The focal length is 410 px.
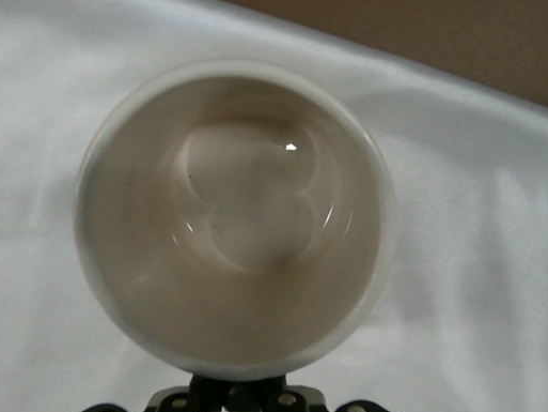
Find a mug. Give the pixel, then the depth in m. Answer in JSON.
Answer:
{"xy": [236, 219], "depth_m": 0.200}

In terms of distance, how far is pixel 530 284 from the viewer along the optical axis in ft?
0.725

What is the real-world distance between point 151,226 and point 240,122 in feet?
0.208

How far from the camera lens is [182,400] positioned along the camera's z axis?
11.6 centimetres

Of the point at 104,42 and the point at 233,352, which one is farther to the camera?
the point at 104,42

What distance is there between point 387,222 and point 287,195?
2.05 inches

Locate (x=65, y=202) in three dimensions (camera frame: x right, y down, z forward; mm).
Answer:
(-116, -2, 229)

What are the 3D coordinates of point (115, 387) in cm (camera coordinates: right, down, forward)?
(-9.6, 11.0, 24.5)

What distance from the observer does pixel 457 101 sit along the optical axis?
0.683ft

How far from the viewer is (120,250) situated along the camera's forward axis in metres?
0.148

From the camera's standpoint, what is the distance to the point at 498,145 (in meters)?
0.210

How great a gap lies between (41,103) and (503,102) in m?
0.240

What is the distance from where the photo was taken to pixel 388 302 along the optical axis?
0.227 meters

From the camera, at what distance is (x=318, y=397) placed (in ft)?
0.418

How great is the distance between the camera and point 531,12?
203 mm

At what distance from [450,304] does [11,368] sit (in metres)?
0.262

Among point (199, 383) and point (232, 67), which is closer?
point (199, 383)

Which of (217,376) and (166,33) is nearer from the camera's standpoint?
(217,376)
